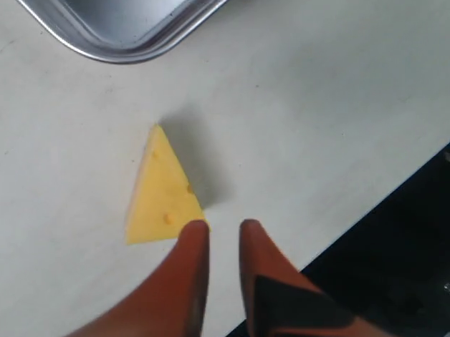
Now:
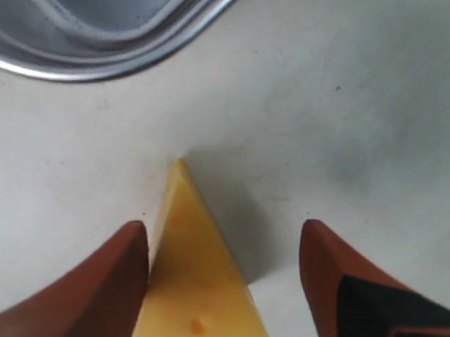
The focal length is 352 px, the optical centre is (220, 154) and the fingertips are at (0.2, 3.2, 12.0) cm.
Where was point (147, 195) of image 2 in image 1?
[135, 148]
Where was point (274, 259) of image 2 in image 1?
[217, 194]
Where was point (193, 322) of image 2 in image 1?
[165, 215]
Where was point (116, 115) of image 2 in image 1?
[118, 97]
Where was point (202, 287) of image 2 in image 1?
[171, 195]
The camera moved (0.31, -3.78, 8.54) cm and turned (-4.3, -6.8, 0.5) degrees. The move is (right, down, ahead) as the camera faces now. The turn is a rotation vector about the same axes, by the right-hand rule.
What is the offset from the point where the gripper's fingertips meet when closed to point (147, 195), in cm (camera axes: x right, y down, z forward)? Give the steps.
Same point in image 1: (135, 148)
Lens distortion: small
With the camera's turn undone = (135, 148) rotated by (4.3, 6.8, -0.5) degrees = (178, 122)
Parallax in y = 122 - 195 = -73 px
Pixels from centre = 122 - 154 = -32 px
Depth = (focal length * move down - pixels from centre * move ahead) / parallax = (352 * (-3.78) - (-32) * 8.54) / (-73) = (-1330.56 - (-273.28)) / (-73) = -1057.28 / (-73) = 14.5 cm
Right of the camera = (x - centre x) * depth / focal length = (147 - 220) * 14.5 / 352 = -3.0 cm
Down from the camera = (y - centre y) * depth / focal length = (195 - 154) * 14.5 / 352 = 1.7 cm
Offset = (right, down, depth) - fingertips = (-3.0, 1.7, 14.5) - (0.2, 3.2, 12.0) = (-3.2, -1.5, 2.5) cm
Would the fingertips close on that exact spot? no
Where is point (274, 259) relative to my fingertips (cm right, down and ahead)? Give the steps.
Same point in image 1: (217, 194)
Lens distortion: small
With the camera's turn undone = (217, 194) rotated by (4.3, 6.8, -0.5) degrees = (259, 167)
Parallax in y = 167 - 259 = -92 px
Pixels from centre = 167 - 154 = 13 px
Depth = (focal length * move down - pixels from centre * move ahead) / parallax = (352 * (-3.78) - 13 * 8.54) / (-92) = (-1330.56 - 111.02) / (-92) = -1441.58 / (-92) = 15.7 cm
Right of the camera = (x - centre x) * depth / focal length = (274 - 220) * 15.7 / 352 = 2.4 cm
Down from the camera = (y - centre y) * depth / focal length = (259 - 154) * 15.7 / 352 = 4.7 cm
Offset = (right, down, depth) - fingertips = (2.4, 4.7, 15.7) - (0.2, 3.2, 12.0) = (2.2, 1.5, 3.7) cm
Would the fingertips close on that exact spot? no
